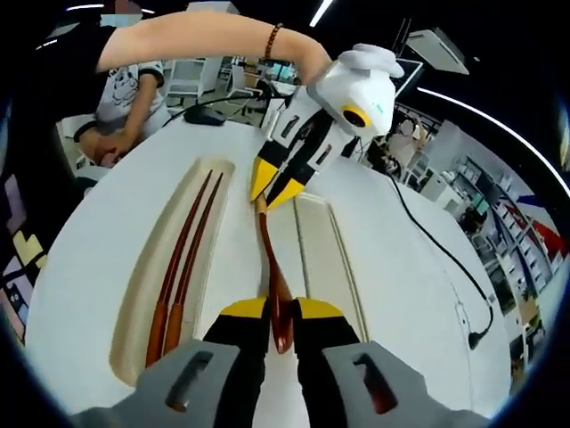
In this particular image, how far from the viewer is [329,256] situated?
0.20 metres

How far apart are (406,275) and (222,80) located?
4.79m

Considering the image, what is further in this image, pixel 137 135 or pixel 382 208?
pixel 137 135

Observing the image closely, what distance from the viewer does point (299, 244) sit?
195mm

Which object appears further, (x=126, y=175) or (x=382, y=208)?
(x=382, y=208)

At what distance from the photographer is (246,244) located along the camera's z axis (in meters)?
0.17

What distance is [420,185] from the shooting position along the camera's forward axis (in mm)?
2585

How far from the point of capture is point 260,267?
157 mm

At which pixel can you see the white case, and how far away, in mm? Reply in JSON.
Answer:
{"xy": [198, 259], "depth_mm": 140}

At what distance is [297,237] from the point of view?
0.656ft

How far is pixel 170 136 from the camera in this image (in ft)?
0.88

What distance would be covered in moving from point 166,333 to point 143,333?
1.7 centimetres

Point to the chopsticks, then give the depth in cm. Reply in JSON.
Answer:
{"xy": [184, 273], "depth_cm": 12.4}

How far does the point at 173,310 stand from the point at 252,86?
4263 mm

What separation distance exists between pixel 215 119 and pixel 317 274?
1.170ft

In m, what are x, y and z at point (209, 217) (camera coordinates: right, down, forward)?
(-0.071, 0.003, 0.176)

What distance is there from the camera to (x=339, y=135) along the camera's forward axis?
0.19 metres

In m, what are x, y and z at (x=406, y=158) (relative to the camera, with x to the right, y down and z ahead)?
(1.535, -0.689, 1.907)

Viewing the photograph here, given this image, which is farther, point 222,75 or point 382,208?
point 222,75
